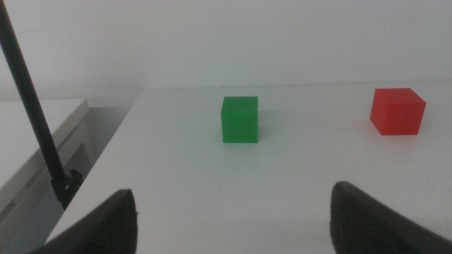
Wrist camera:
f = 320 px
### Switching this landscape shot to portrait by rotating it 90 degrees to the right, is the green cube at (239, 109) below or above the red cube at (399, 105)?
above

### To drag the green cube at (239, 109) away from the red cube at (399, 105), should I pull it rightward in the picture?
no

